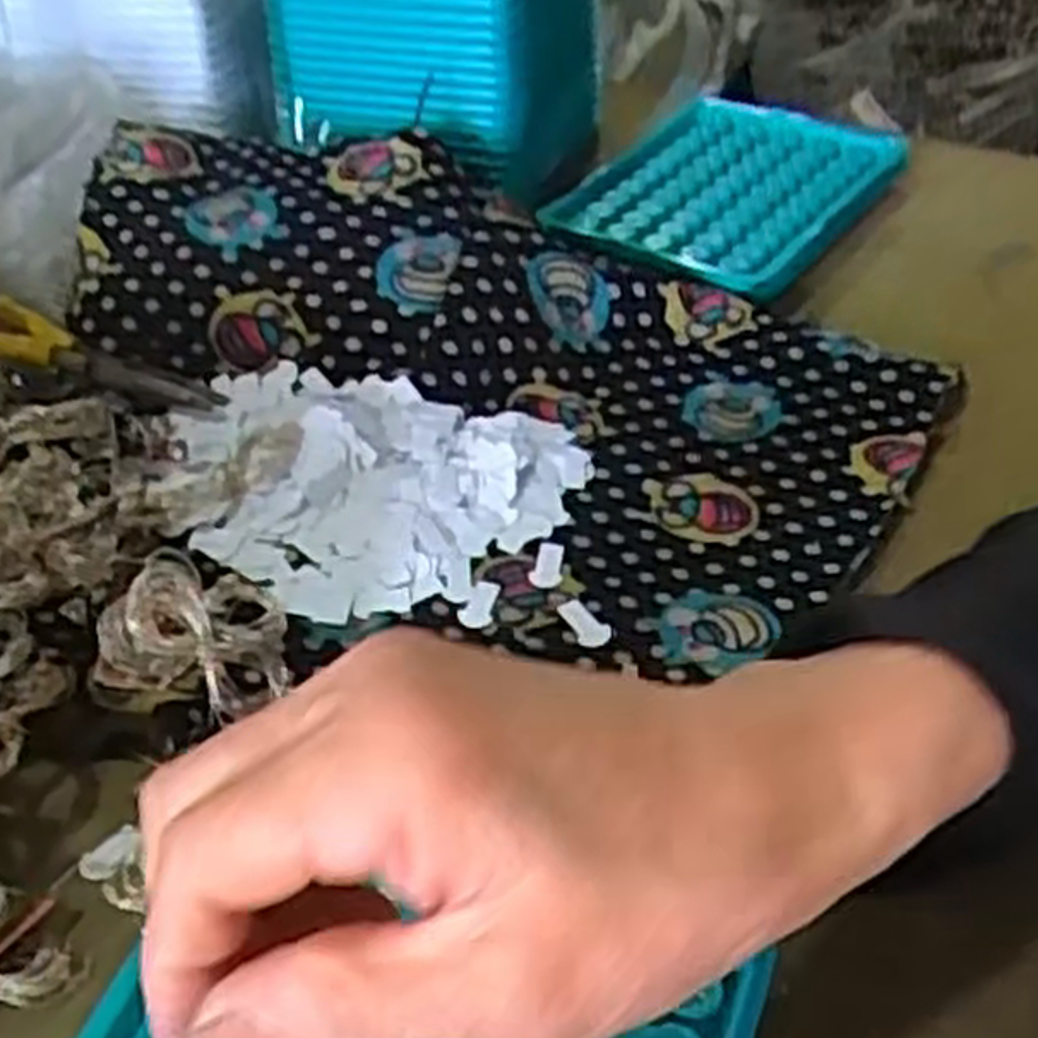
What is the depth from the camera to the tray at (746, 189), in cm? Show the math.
Edges: (540, 215), (908, 145)
Physical span across the view: about 14.5 cm
Span in the image = sqrt((908 - 540)^2 + (215 - 145)^2) = 375 px
Focal length: about 1320 px
Depth = focal length * physical span / span in the image = 1320 * 14.5 / 375 = 51.0 cm
